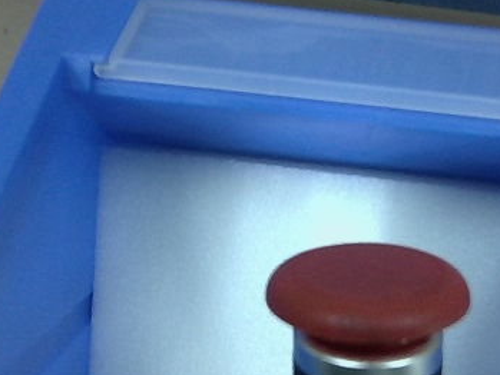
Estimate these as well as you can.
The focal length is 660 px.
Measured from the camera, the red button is 13cm away.
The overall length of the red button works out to 4cm.
